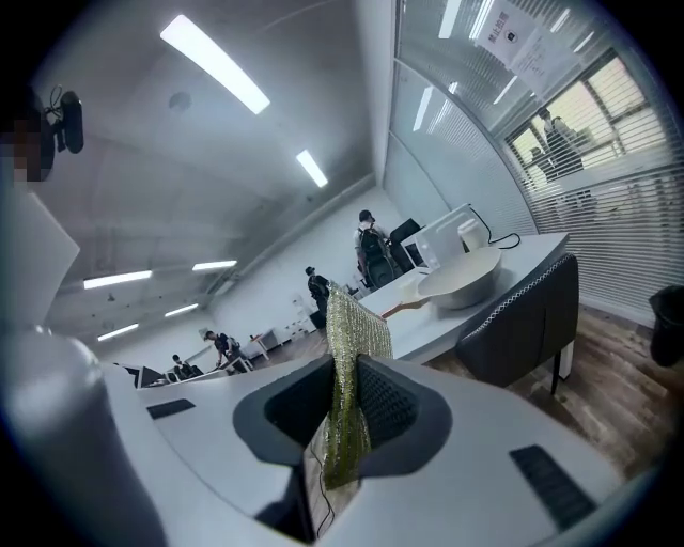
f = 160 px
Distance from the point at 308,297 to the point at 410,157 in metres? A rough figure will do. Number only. 4.1
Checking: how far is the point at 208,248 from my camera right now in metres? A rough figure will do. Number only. 3.3
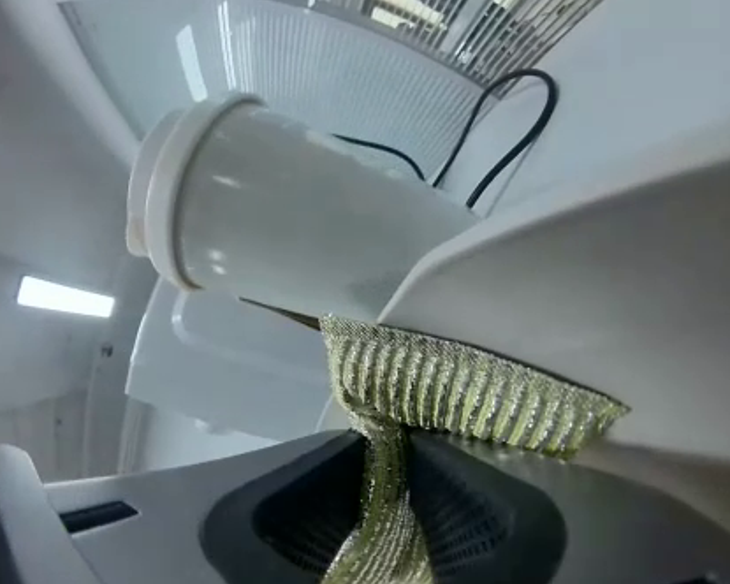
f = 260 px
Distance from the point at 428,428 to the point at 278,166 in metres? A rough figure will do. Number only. 0.1
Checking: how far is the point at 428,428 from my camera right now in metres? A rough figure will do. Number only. 0.1
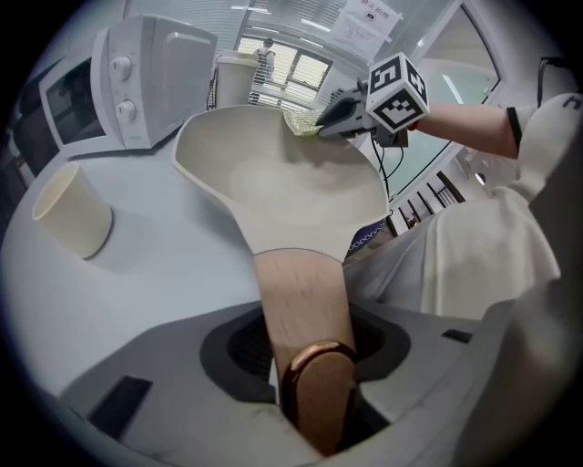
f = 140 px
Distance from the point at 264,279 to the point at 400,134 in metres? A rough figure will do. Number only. 0.3
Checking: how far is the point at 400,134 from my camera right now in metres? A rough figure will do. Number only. 0.2
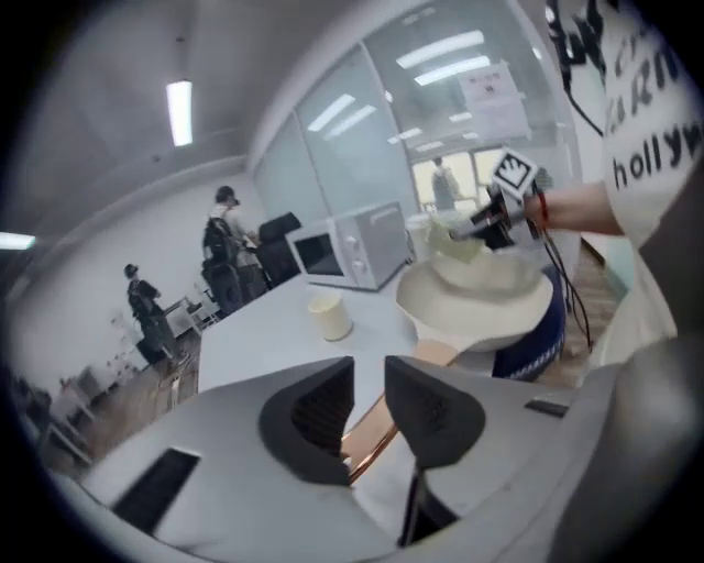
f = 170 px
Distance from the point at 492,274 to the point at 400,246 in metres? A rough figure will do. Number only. 0.3
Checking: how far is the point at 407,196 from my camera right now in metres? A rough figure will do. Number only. 1.1
